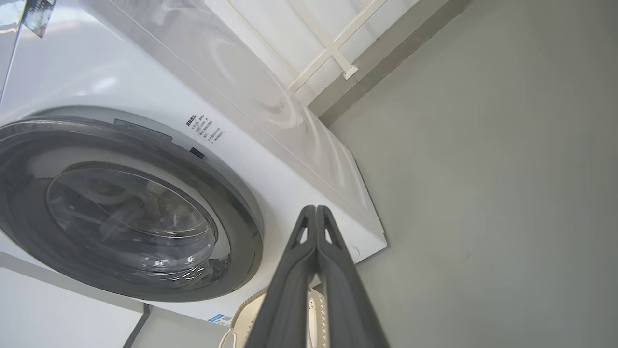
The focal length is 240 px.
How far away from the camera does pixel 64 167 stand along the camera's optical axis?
0.33 metres

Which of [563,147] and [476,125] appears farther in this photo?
[476,125]

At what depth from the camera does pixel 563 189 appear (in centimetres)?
36.9

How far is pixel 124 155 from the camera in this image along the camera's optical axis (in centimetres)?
30.0

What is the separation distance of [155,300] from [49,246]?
0.788 ft

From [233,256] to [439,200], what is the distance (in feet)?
1.49

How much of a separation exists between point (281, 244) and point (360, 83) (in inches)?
31.76

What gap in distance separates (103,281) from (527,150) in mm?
927

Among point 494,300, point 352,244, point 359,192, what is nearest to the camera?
point 494,300

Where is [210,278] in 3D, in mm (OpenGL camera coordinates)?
(-207, -222, -495)

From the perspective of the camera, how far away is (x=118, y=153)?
11.78 inches

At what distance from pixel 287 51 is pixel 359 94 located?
37.5cm

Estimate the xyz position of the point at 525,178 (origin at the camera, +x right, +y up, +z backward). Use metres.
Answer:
(0.406, -0.007, -0.422)

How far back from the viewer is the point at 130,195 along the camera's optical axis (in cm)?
40.1

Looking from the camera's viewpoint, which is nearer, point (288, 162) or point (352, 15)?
point (288, 162)

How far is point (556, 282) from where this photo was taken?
31.3cm

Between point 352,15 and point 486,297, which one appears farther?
point 352,15

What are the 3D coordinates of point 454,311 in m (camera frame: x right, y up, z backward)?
(0.247, -0.231, -0.386)

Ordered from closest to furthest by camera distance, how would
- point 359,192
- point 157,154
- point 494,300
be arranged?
point 157,154 < point 494,300 < point 359,192

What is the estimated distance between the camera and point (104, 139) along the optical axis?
0.28 metres

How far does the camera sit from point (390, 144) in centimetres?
75.9

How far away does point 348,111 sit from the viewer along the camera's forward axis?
1090 mm

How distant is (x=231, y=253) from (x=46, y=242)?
0.36 metres
